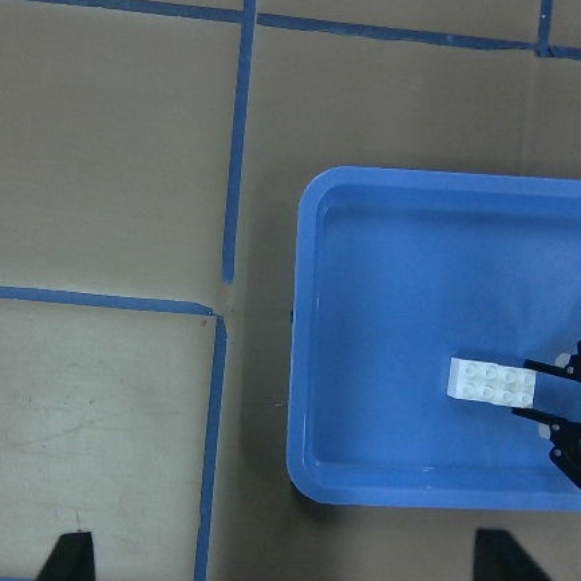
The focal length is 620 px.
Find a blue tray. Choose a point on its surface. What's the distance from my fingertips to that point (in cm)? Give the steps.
Where the fingertips would meet: at (287, 536), depth ≈ 16.0 cm
Blue tray: at (425, 268), depth ≈ 51.8 cm
Ahead = object depth − fingertip depth = 51.8 − 16.0 = 35.8 cm
Right of the fingertips ≈ 14.2 cm
Down from the fingertips ≈ -9.4 cm
Total distance = √(ahead² + right² + down²) = √(35.8² + 14.2² + (-9.4)²) = 39.6 cm
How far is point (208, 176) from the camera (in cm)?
50.9
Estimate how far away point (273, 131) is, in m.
0.510
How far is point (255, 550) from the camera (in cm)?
52.0
